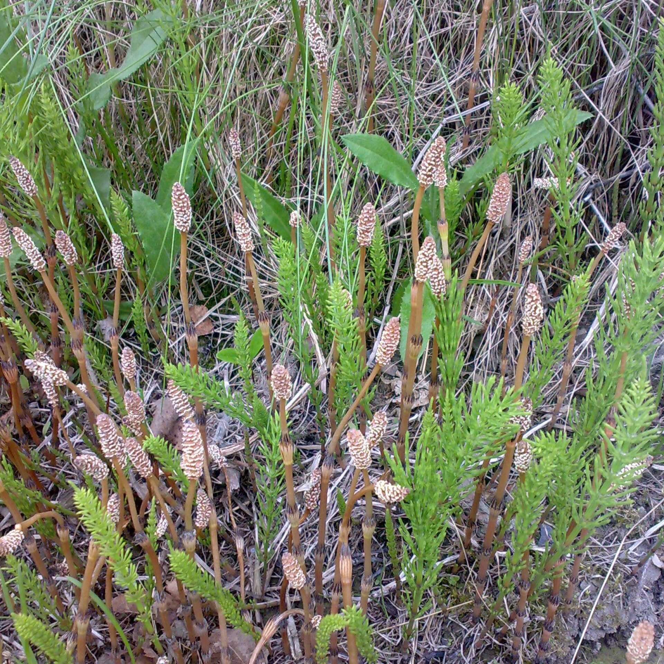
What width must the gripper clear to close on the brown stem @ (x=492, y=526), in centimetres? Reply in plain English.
Roughly 0.4 cm.
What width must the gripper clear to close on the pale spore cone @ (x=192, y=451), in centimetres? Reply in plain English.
Roughly 0.9 cm.
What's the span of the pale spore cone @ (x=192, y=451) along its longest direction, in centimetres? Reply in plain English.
around 2.6 cm
